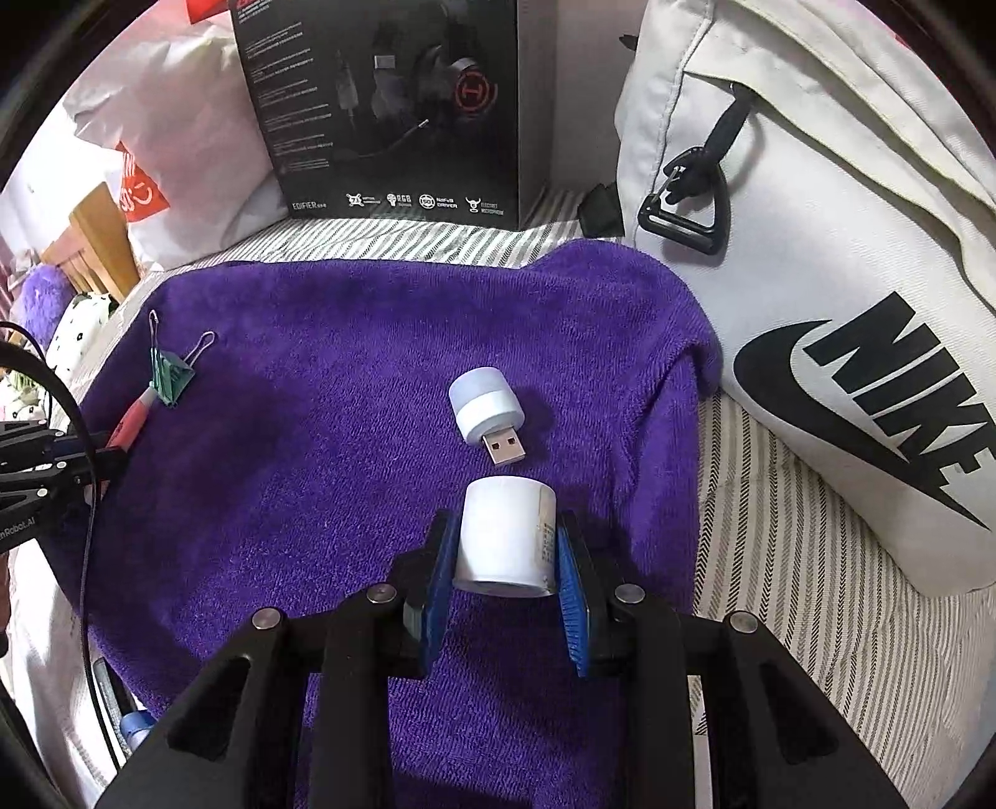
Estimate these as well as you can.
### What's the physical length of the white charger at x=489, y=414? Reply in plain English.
It comes to about 3.5 cm.

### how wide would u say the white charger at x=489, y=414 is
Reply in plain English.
2.2 cm or so.

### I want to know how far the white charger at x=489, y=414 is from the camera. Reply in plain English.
It's roughly 12.7 cm from the lens.

